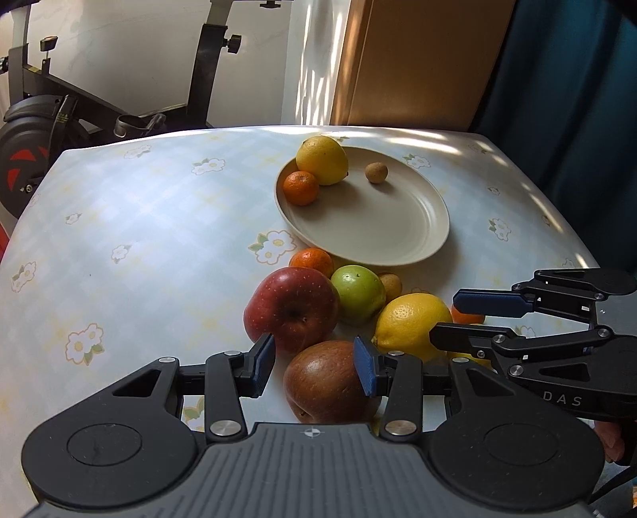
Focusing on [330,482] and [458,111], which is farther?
[458,111]

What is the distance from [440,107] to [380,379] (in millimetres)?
604

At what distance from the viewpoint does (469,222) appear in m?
0.352

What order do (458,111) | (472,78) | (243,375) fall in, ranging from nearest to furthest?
1. (243,375)
2. (472,78)
3. (458,111)

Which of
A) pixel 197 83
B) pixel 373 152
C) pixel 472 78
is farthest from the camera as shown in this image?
pixel 197 83

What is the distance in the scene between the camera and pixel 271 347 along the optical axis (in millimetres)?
136

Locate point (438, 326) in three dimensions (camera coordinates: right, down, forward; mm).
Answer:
(76, 35, 169)

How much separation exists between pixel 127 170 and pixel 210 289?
0.249 m

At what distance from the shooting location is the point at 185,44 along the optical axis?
71.1cm

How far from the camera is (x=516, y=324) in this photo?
0.266 m

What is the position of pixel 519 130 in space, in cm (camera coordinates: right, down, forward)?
(47.0, -31.8, 50.6)

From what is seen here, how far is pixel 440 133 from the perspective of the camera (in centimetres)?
51.4

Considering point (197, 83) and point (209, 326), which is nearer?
point (209, 326)

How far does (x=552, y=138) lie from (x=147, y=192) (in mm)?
749

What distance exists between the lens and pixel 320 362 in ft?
0.539

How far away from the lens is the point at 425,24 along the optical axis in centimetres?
35.3

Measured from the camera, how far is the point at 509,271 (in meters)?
0.310

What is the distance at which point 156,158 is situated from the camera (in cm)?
36.2

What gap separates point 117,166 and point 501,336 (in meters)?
0.479

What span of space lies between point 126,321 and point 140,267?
0.058 m

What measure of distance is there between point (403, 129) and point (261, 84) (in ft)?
2.296

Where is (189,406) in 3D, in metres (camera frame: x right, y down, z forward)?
(-0.092, 0.101, 0.190)

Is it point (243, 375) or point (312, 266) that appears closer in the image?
point (243, 375)
